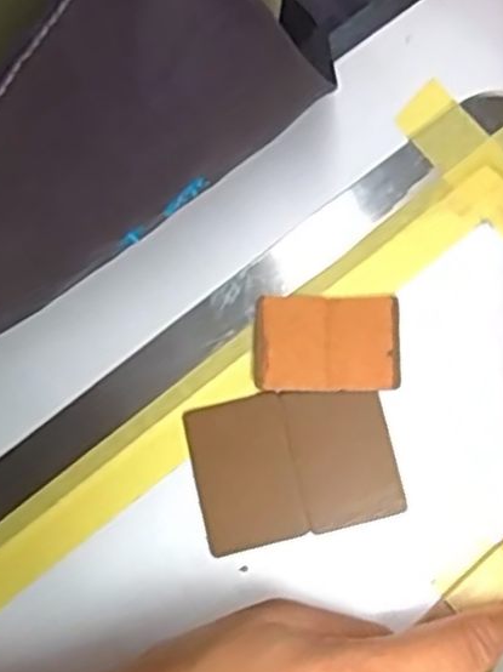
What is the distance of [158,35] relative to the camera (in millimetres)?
219

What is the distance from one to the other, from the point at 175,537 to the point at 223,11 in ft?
0.60

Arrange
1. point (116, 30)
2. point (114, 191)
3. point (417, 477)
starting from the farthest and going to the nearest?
point (417, 477)
point (114, 191)
point (116, 30)

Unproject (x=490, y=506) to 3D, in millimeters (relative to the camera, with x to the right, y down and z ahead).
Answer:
(84, 60, 286)

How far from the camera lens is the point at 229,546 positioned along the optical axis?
0.29m

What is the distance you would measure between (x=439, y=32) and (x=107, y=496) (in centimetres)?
21.8

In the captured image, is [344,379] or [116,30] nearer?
[116,30]

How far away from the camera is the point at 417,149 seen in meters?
0.32

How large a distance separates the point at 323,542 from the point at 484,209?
5.39 inches

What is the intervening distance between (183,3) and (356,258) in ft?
0.41

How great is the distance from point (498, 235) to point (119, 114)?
0.499 ft

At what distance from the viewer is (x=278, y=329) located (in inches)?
11.87

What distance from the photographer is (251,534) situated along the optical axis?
0.29 meters

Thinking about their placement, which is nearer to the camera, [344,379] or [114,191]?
[114,191]

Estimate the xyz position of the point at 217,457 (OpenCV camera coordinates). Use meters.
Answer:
(-0.011, 0.043, 0.299)

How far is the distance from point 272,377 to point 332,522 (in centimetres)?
5.5

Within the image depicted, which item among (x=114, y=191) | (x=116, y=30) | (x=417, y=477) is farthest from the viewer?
(x=417, y=477)

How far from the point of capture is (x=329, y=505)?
29.2cm

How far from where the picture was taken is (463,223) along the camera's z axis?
0.31 m

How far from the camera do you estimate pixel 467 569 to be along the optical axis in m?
0.28

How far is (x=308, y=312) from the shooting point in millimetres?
305

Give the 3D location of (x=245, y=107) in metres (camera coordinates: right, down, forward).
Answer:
(-0.001, -0.068, 0.252)
